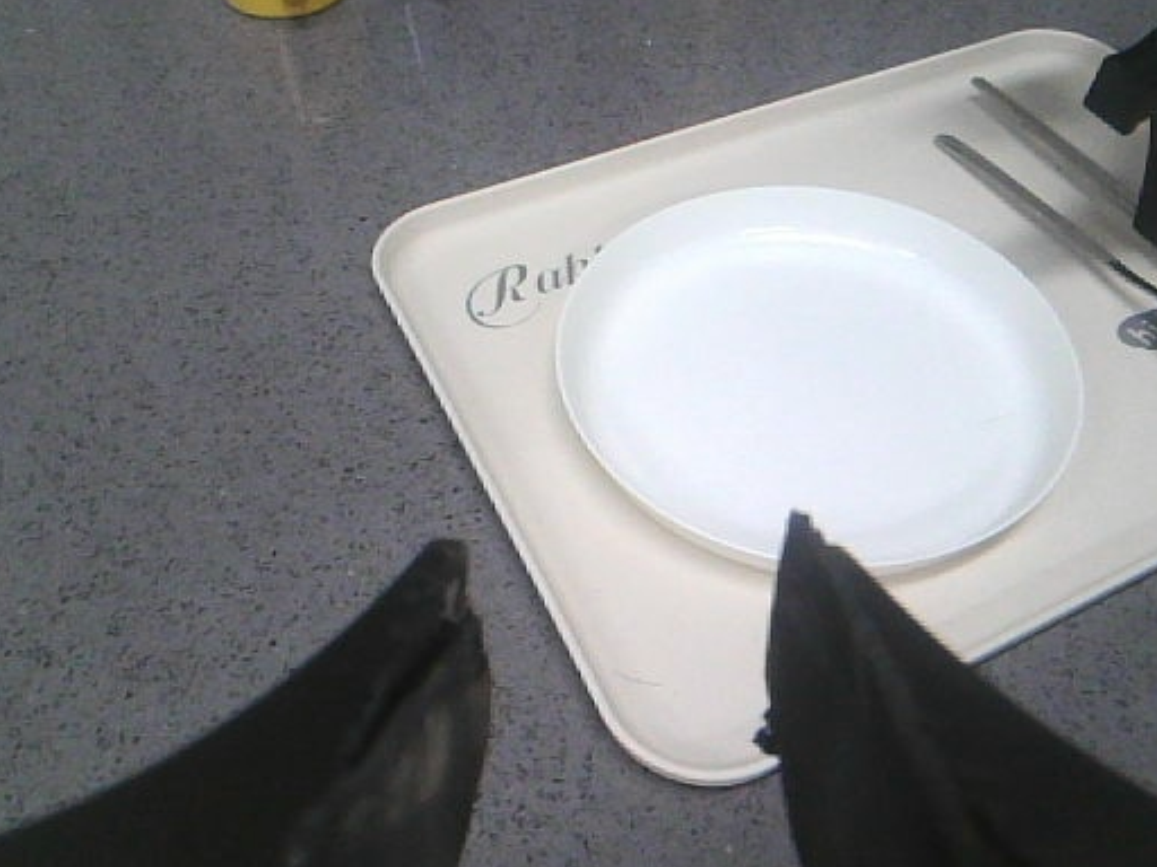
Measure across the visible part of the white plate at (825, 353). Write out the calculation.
Actual size ≈ 18.3 cm
Opposite edges: (556, 367), (1080, 385)
Apparent size = √((1080 - 556)² + (385 - 367)²) = 524 px
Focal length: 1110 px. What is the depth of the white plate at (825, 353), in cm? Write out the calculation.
Distance = focal length · actual size / apparent size = 1110 · 18.3 / 524 = 38.8 cm
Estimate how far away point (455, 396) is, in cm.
39.6
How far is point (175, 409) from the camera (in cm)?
39.4
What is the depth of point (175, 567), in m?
0.350
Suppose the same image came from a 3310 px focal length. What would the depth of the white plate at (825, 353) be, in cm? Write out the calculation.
Distance = focal length · actual size / apparent size = 3310 · 18.3 / 524 = 115.6 cm
